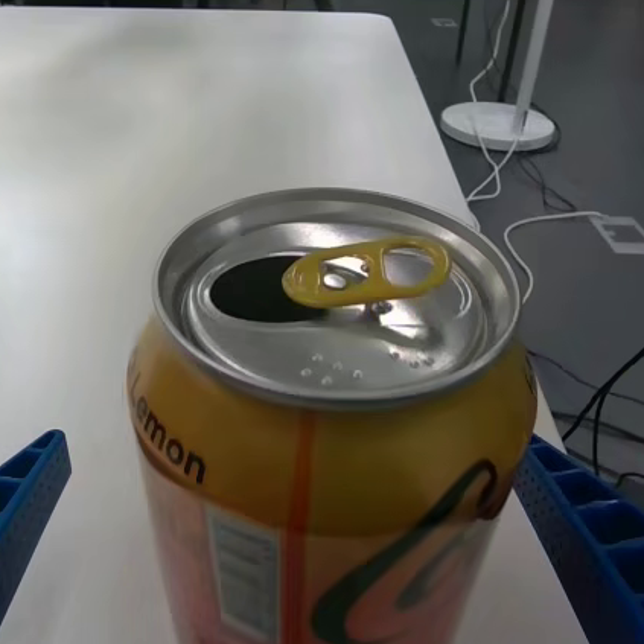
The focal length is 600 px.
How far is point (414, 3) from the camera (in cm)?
449.9
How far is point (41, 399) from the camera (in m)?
0.235
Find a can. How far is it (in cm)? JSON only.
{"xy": [325, 440], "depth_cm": 7.3}
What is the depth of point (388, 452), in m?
0.073
